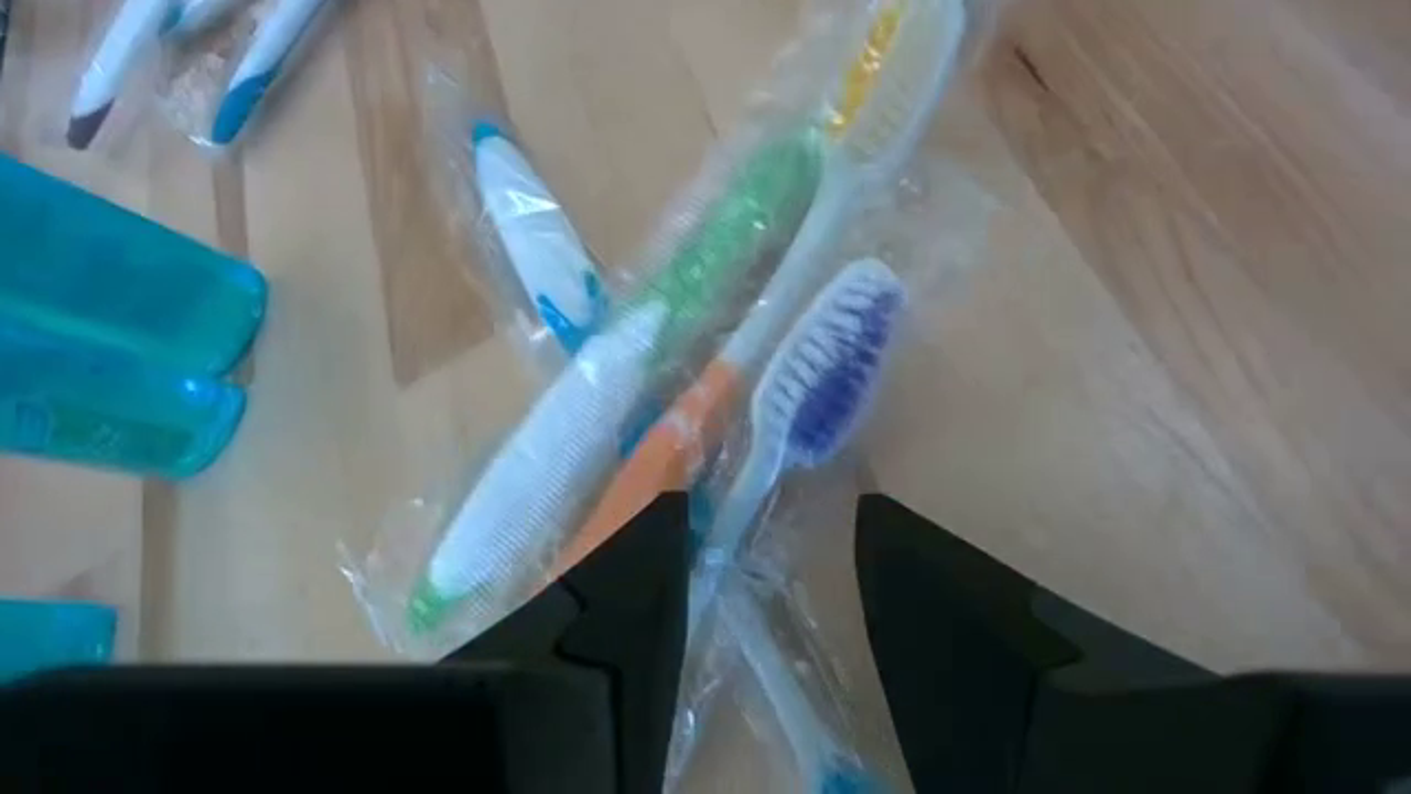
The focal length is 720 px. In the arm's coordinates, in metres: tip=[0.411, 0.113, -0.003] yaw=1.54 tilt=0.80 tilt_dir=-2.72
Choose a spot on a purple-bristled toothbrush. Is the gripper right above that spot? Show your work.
Purple-bristled toothbrush: at (821, 384)
Going straight down, the gripper lands at: (790, 528)
Error right in the picture ≈ 0.008 m
Error up in the picture ≈ 0.021 m
Picture right, in the arm's axes = (cos(yaw), sin(yaw)) = (cos(1.54), sin(1.54)) = (0.031, 1.000)
Picture up, in the arm's axes = (-sin(yaw), cos(yaw)) = (-1.000, 0.031)
Move = error right × picture right + error up × picture up = 0.008 × (0.031, 1.000) + 0.021 × (-1.000, 0.031) = (-0.021, 0.009) m
Target = tip + move = (0.411, 0.113) + (-0.021, 0.009) = (0.390, 0.122) m
Length of the move = √((-0.021)² + 0.009²) = 0.023 m
Lined up (within 0.02 m)? 0.023 ≥ 0.02, so no
